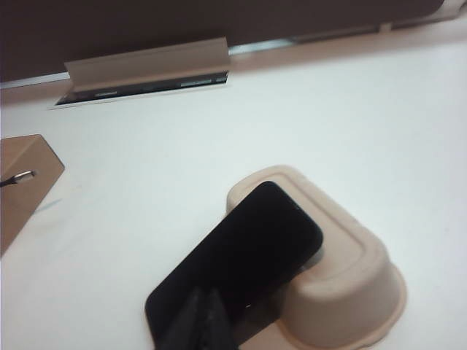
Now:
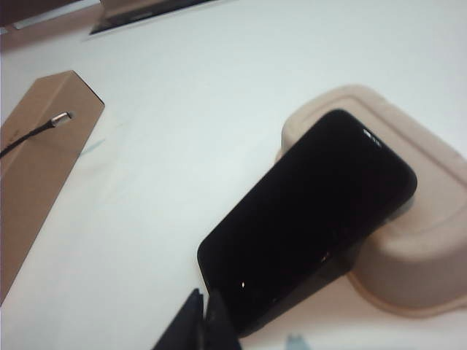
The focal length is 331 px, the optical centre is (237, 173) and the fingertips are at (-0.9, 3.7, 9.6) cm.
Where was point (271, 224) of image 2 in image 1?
[214, 273]
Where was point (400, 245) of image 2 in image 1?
[313, 288]
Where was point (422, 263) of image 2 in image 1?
[329, 302]
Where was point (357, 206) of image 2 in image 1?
[281, 256]
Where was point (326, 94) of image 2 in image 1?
[262, 171]
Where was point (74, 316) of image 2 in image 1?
out of view
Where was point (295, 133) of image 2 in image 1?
[237, 198]
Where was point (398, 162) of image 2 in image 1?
[309, 221]
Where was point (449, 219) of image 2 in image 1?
[348, 268]
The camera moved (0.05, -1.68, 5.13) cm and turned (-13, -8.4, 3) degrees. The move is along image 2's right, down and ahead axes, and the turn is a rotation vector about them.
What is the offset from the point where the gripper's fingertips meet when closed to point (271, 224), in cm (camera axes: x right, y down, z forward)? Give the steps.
Match in image 1: (214, 273)
Lens distortion: small
Corrected for the turn = (214, 273) rotated by (13, 8.4, -3) degrees = (266, 195)
Shift in y = 195 - 224 = -29 px
Pixels from centre = 195 - 173 = 22 px
Depth = (focal length * move down - pixels from centre * move ahead) / shift = (331 * (-1.68) - 22 * 5.13) / (-29) = (-556.08 - 112.86) / (-29) = -668.94 / (-29) = 23.1 cm
Right of the camera = (x - centre x) * depth / focal length = (271 - 237) * 23.1 / 331 = 2.4 cm
Down from the camera = (y - centre y) * depth / focal length = (224 - 173) * 23.1 / 331 = 3.6 cm
From the fingertips = (right, down, depth) - fingertips = (2.4, 3.6, 23.1) - (-0.9, 3.7, 9.6) = (3.3, -0.1, 13.5) cm
Between the fingers? no
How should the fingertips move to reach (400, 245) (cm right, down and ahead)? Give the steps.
Match in image 1: (313, 288)
Lens distortion: small
Corrected for the turn = (313, 288) rotated by (13, 8.4, -3) degrees = (365, 207)
Shift in y = 207 - 245 = -38 px
Pixels from centre = 207 - 173 = 34 px
Depth = (focal length * move down - pixels from centre * move ahead) / shift = (331 * (-1.68) - 34 * 5.13) / (-38) = (-556.08 - 174.42) / (-38) = -730.5 / (-38) = 19.2 cm
Right of the camera = (x - centre x) * depth / focal length = (400 - 237) * 19.2 / 331 = 9.5 cm
Down from the camera = (y - centre y) * depth / focal length = (245 - 173) * 19.2 / 331 = 4.2 cm
From the fingertips = (right, down, depth) - fingertips = (9.5, 4.2, 19.2) - (-0.9, 3.7, 9.6) = (10.4, 0.5, 9.6) cm
Between the fingers? no
